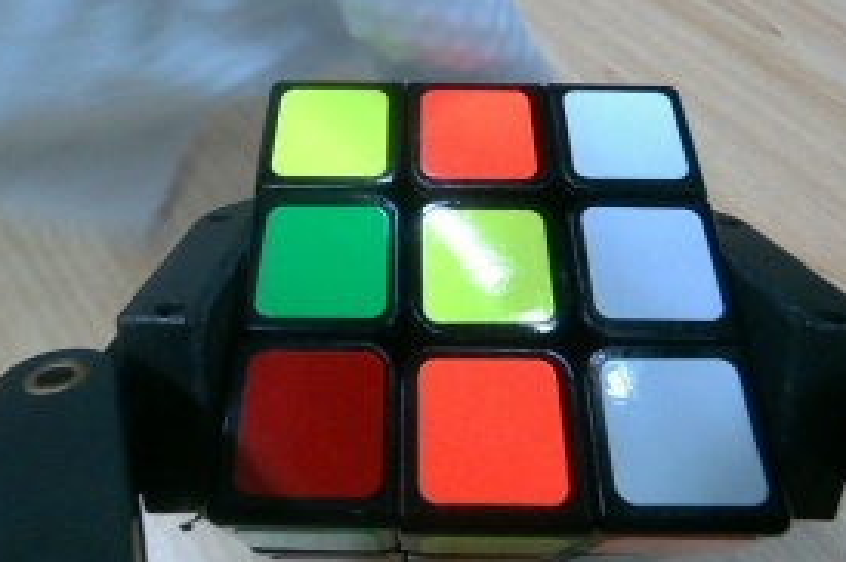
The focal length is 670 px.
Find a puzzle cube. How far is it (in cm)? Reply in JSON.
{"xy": [486, 304], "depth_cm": 6.6}
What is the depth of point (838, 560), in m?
0.137
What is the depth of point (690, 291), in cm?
6.7
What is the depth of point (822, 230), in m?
0.180
